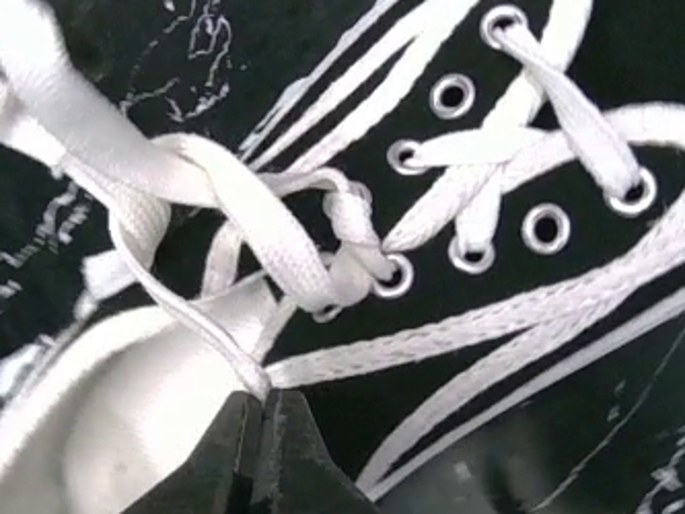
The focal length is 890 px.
<question>How do the spot at <153, 408> and the spot at <681, 171> compare, which is closer to the camera? Tell me briefly.</question>
<answer>Closer: the spot at <681, 171></answer>
<question>depth of the spot at <163, 225>
Roughly is fine. Tell me briefly.</question>
<answer>Somewhere near 7 in.</answer>
<question>From this vantage point, how far off is the spot at <509, 188>? Roughly is fine. Tell me briefly.</question>
<answer>That's 6 in.</answer>
<question>Tell me how far into the scene the spot at <60, 305> sits, measured from the camera. Roughly is fine. Tell me briefly.</question>
<answer>It's about 11 in away.</answer>
<question>What distance separates the spot at <467, 369> from the camera? Roughly is fine. Tell me briefly.</question>
<answer>Maybe 6 in.</answer>
<question>please estimate depth for the spot at <630, 229>
Roughly is fine. Tell me briefly.</question>
<answer>The spot at <630, 229> sits about 6 in away.</answer>
